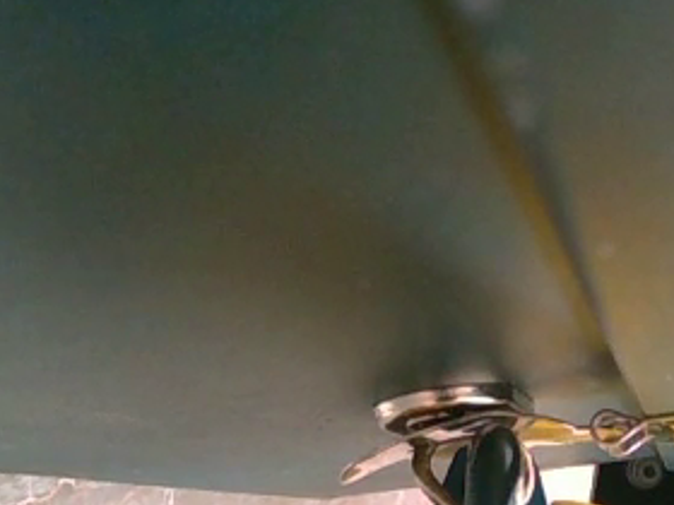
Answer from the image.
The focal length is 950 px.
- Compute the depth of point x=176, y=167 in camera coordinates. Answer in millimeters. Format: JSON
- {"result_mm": 55}
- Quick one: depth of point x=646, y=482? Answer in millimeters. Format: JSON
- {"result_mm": 202}
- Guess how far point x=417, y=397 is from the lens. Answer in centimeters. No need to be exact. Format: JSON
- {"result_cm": 9}
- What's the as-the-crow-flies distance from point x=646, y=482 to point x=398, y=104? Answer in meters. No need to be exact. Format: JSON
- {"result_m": 0.18}
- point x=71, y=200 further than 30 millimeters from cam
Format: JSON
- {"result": true}
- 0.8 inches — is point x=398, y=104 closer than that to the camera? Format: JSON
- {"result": false}
